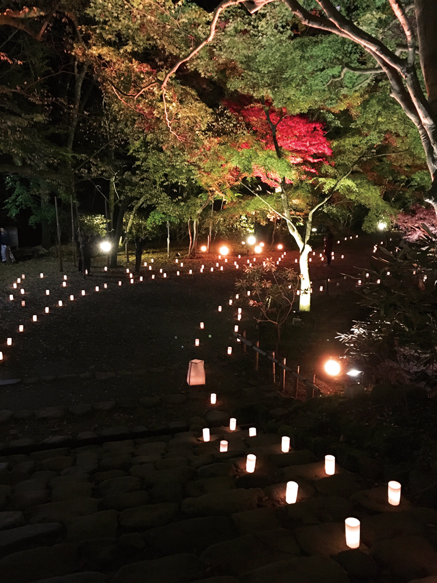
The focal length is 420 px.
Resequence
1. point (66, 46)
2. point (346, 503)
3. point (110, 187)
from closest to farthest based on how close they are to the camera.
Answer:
point (346, 503), point (66, 46), point (110, 187)

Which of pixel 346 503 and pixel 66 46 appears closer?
pixel 346 503

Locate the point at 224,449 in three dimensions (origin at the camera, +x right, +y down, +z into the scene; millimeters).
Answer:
(67, 1727, 4551)

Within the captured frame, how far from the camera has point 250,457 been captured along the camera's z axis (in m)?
3.92

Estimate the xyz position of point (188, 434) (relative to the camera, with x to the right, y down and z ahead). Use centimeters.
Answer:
(-38, 182, 529)

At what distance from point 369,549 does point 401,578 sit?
317 mm

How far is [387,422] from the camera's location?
4.44 metres

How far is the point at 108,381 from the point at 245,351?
2.89 m

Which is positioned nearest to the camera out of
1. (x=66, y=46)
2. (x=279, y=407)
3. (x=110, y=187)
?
(x=279, y=407)

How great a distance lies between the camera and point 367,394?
527 centimetres

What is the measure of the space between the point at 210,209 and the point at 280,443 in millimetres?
19312

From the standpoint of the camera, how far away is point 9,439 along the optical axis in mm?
5215

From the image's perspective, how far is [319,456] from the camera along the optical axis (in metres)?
4.29

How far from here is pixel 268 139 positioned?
1098 centimetres

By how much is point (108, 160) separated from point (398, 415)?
52.4 ft

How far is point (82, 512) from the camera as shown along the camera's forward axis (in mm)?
3107

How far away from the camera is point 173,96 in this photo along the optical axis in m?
11.2

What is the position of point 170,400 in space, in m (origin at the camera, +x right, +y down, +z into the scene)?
(-0.75, 1.69, 6.45)

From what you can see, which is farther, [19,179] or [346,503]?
[19,179]

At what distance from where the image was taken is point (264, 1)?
5.70m

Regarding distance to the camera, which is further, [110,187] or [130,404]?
[110,187]

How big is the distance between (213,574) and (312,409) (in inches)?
136

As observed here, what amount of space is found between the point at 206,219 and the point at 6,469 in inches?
704
